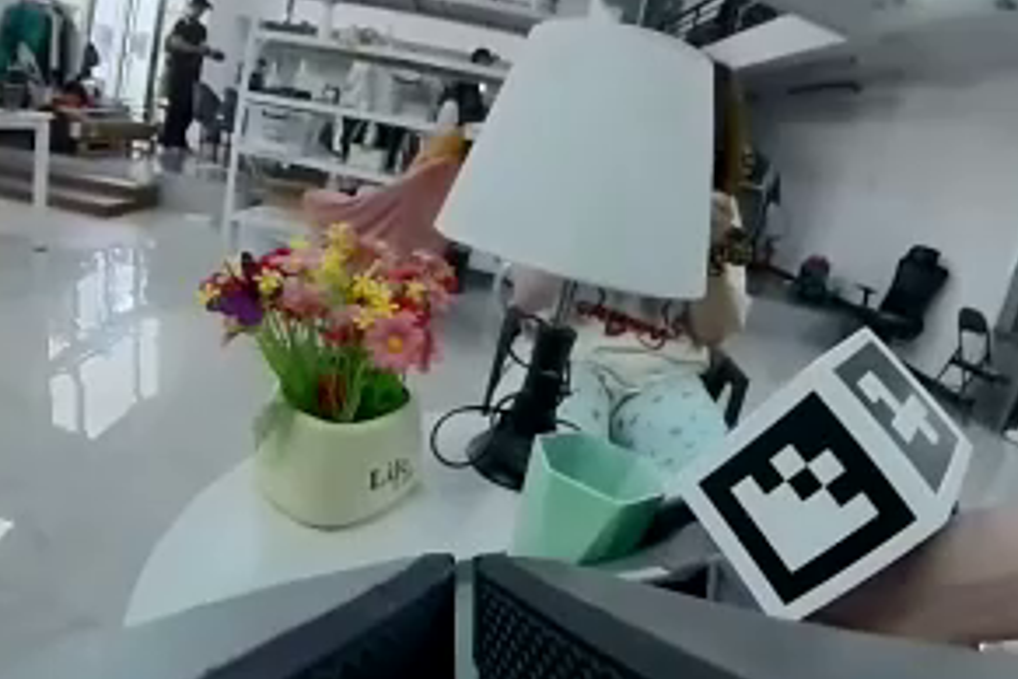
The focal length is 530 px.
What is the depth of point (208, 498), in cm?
33.5
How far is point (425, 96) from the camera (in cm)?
338.8
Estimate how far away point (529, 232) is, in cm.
32.8
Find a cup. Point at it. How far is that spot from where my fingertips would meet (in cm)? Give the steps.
Where the fingertips would meet: at (495, 545), depth ~ 11.0 cm
Cup: at (592, 498), depth ~ 22.8 cm
Forward = object depth - fingertip depth = 22.8 - 11.0 = 11.8 cm
Right of the fingertips ~ 5.3 cm
Down from the fingertips ~ 3.6 cm
Total distance = sqrt(forward**2 + right**2 + down**2) = sqrt(11.8**2 + 5.3**2 + 3.6**2) = 13.4 cm
